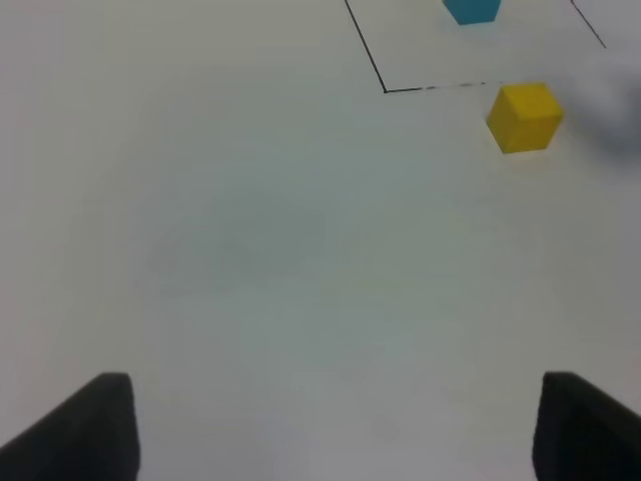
[request] Distance, the spot at pixel (118, 266) to the spot at pixel (394, 56), in m? Digits only.
[reply] 0.317
[request] Camera-to-spot at pixel (213, 319) range, in m? Digits only.
[reply] 0.393
[request] Measure the straight-line distance from the spot at pixel (213, 319) to the yellow cube located at (524, 118). Answer in m. Digits only.
[reply] 0.284
[request] Find the depth of the yellow cube located at (524, 118). Answer in m. Digits only.
[reply] 0.480
[request] What's the camera's distance to the spot at pixel (394, 56), in m? Digits only.
[reply] 0.567
[request] The spot at pixel (623, 165) nearer to the lens than the spot at pixel (118, 266)? Reply YES or NO.
[reply] NO.
[request] In three-dimensional space, how far apart are the spot at pixel (496, 91) and the spot at pixel (623, 165), in m? Digits only.
[reply] 0.124
[request] Who is nearer to the camera, the spot at pixel (496, 91) or the spot at pixel (340, 398)?
[reply] spot at pixel (340, 398)
